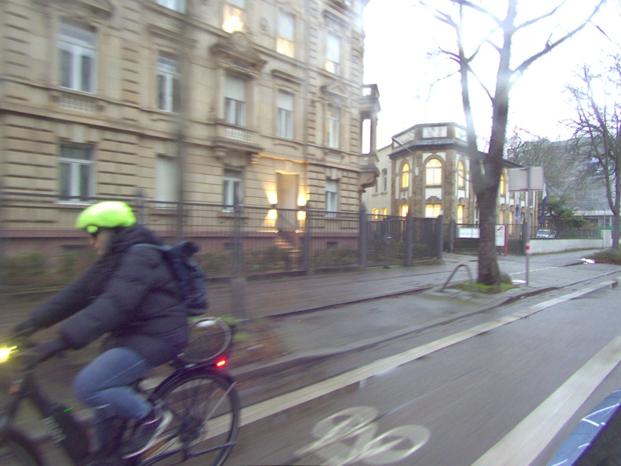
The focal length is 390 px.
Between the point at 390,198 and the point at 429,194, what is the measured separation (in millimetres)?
5060

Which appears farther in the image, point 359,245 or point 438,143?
point 438,143

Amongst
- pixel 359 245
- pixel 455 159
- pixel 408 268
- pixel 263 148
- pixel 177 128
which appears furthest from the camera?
pixel 455 159

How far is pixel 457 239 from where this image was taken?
88.6 ft

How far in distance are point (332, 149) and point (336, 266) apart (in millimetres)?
10025

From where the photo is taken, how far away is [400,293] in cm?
961

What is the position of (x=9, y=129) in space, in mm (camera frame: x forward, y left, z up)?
(10947, 9016, 2987)

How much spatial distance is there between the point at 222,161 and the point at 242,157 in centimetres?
109

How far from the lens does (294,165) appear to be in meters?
19.1

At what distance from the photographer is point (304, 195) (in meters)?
19.6

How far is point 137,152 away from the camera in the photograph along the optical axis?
13599mm

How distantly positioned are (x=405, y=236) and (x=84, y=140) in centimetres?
1207

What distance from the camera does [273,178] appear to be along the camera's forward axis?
18.2 m

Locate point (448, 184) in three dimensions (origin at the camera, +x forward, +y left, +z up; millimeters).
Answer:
(30597, -10669, 3652)

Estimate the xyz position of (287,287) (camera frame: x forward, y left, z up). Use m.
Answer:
(9.37, 0.56, -1.29)

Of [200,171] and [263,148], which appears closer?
[200,171]

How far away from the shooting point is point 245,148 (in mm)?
16547

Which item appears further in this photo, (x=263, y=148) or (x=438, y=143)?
(x=438, y=143)

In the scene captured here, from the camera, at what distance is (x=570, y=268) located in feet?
57.2

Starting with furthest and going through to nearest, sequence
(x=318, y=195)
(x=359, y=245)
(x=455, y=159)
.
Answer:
(x=455, y=159)
(x=318, y=195)
(x=359, y=245)

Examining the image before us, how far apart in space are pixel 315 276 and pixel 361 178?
40.1 feet

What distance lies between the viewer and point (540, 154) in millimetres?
52370

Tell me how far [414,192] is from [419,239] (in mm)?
16371
